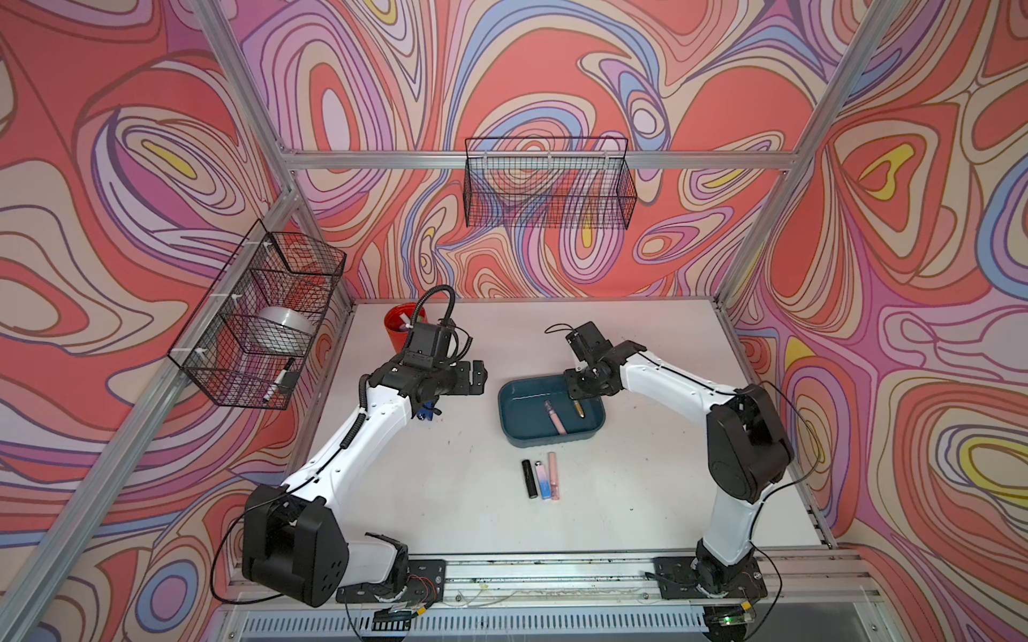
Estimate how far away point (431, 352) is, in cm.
63.2
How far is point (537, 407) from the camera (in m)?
0.980
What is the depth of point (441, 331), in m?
0.648
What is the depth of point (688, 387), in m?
0.562
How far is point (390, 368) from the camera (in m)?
0.586
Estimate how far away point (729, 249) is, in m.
1.135
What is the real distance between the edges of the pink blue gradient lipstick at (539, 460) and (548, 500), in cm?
8.4
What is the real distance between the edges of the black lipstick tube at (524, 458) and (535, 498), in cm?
8.7
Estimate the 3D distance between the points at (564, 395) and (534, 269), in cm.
40.6
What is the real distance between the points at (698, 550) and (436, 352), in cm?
57.0
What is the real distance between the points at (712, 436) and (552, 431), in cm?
49.1
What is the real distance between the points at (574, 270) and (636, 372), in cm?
62.1
